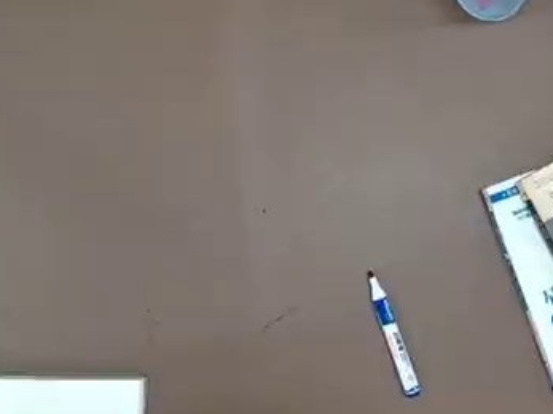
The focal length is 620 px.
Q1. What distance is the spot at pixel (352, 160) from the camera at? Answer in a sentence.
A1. From where the picture was taken, the spot at pixel (352, 160) is about 65.4 centimetres away.

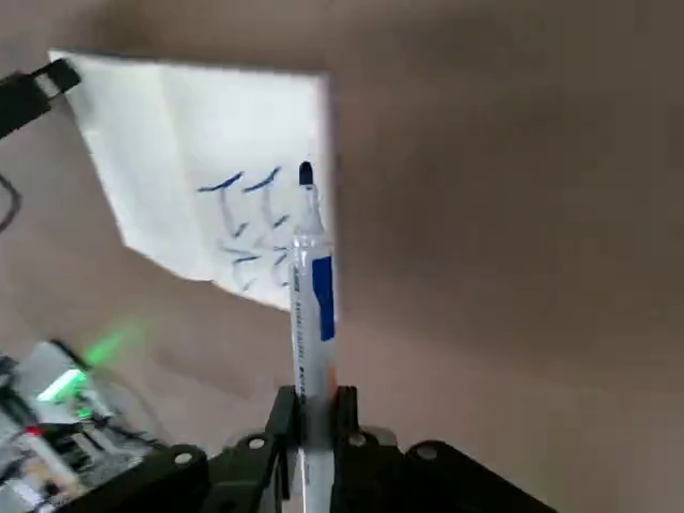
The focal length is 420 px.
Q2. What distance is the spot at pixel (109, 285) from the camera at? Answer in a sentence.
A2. From where the picture was taken, the spot at pixel (109, 285) is about 59.5 centimetres away.

